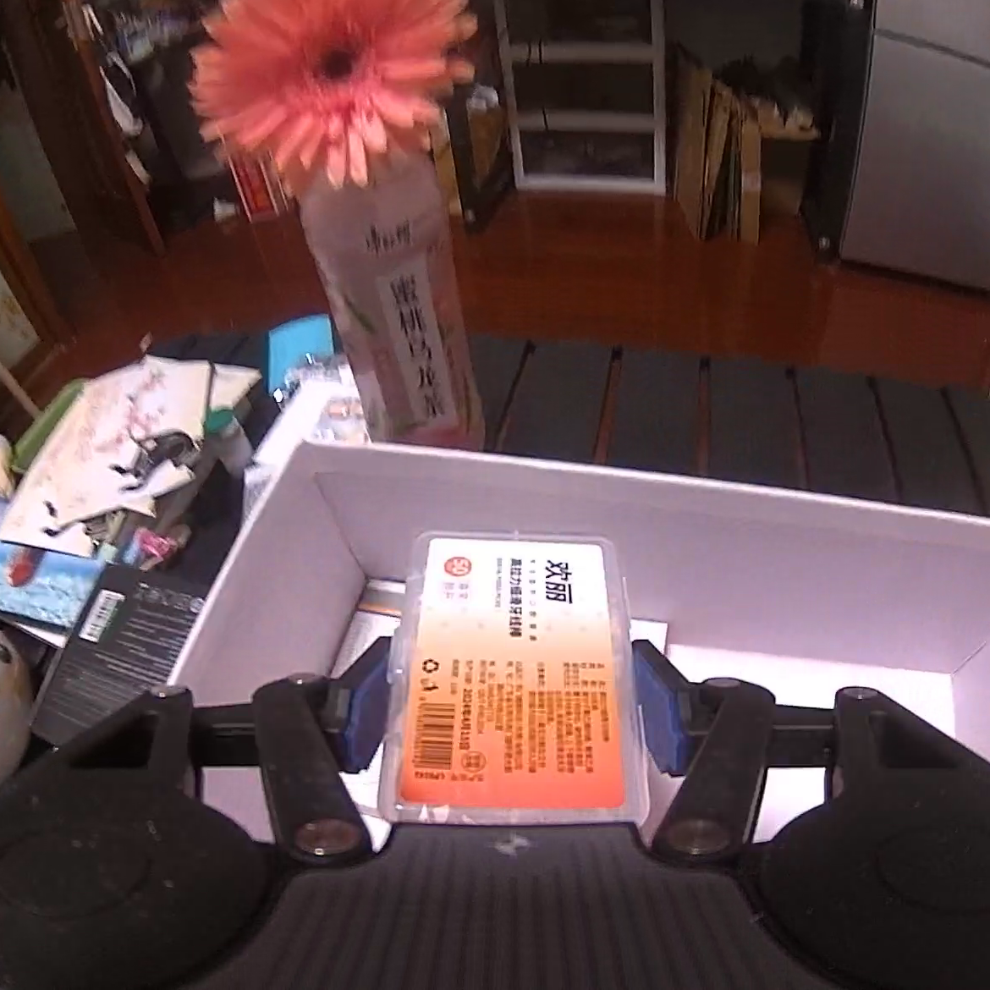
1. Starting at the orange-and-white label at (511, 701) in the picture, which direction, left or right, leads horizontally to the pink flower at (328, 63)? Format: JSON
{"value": "left"}
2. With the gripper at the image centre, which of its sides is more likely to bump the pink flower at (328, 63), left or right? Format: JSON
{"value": "left"}
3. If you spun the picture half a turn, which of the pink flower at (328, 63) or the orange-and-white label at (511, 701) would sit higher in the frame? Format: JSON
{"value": "the orange-and-white label"}
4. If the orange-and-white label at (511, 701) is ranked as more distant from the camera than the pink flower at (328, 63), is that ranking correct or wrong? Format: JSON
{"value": "wrong"}
